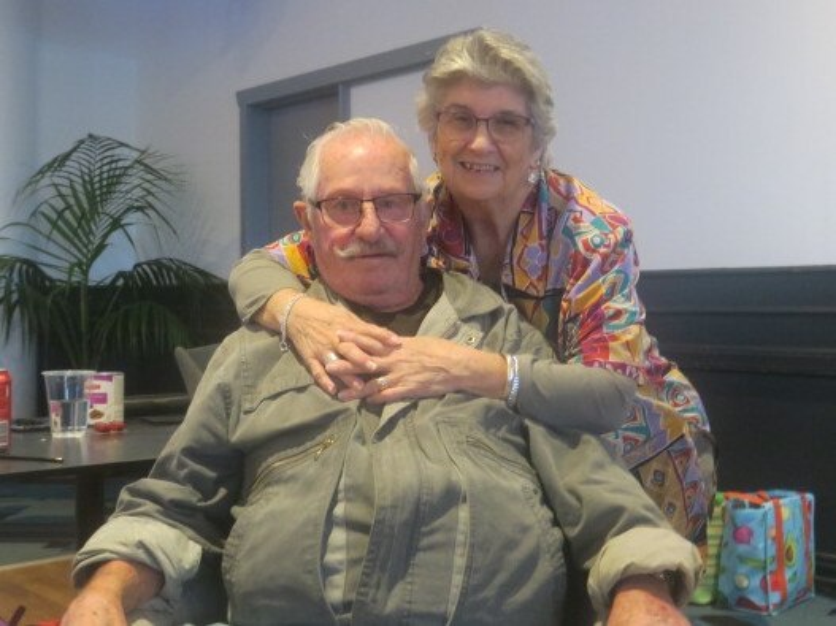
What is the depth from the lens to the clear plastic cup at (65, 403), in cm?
240.4
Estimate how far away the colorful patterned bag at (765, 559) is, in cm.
294.5
